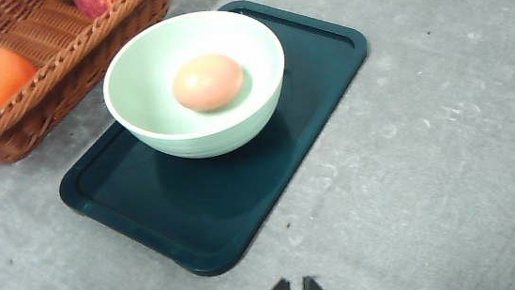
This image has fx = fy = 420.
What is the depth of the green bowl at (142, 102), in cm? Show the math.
Actual span ≈ 12.7 cm
Edge pixels: (103, 84), (280, 84)
Apparent span = 280 − 103 = 177 px
Depth = focal length × actual span / apparent span = 420 × 12.7 / 177 = 30.1 cm
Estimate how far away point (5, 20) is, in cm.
43.7
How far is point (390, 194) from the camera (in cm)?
31.7
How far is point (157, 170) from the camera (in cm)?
34.1
